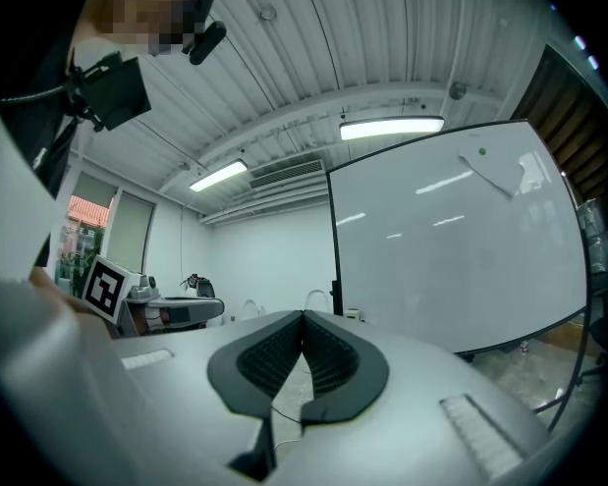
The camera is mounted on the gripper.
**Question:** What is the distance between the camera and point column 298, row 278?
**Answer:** 2.678 metres

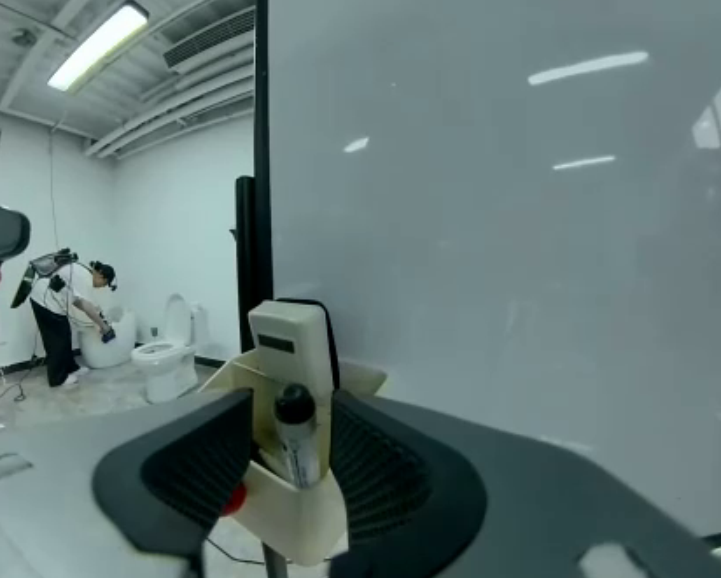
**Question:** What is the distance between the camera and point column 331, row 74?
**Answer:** 0.188 metres

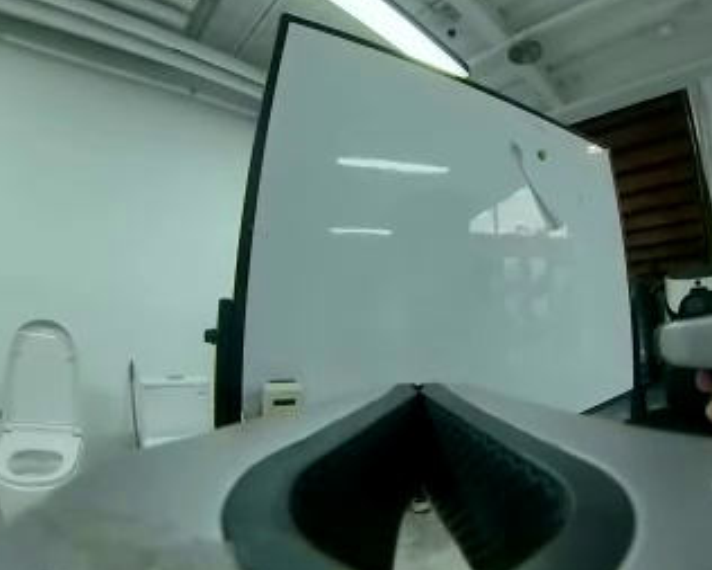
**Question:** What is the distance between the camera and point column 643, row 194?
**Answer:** 2.433 metres

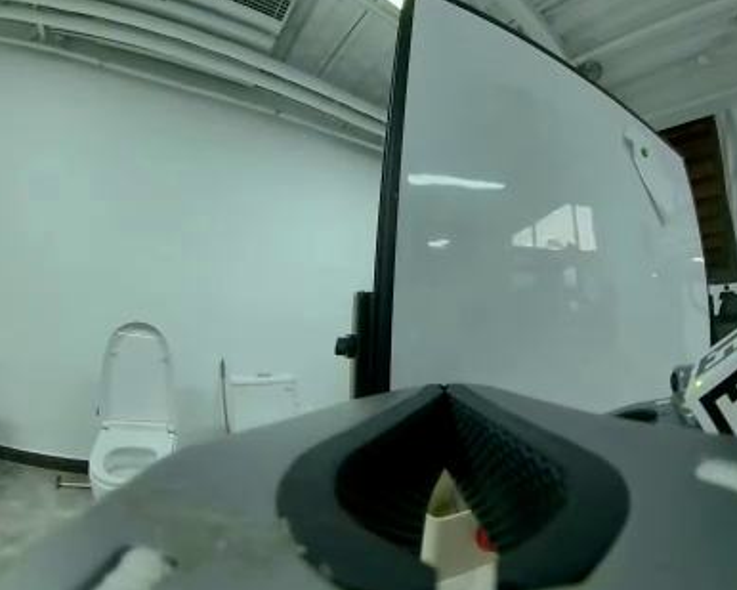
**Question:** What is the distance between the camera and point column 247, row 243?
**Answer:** 1.933 metres

